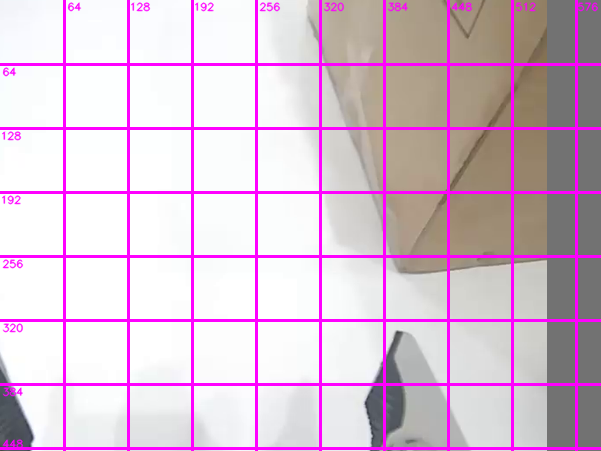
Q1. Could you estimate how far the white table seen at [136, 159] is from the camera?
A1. 27.2 centimeters

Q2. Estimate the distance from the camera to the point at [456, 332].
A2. 21.3 centimeters

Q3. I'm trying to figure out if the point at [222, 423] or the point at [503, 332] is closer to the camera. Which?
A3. The point at [222, 423]

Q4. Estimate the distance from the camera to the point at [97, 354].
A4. 19.2 centimeters

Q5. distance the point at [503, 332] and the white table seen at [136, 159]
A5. 22.6 centimeters

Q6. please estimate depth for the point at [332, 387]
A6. 19.2 centimeters

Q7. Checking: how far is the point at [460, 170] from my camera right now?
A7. 17.2 centimeters

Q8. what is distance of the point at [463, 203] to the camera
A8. 18.6 centimeters

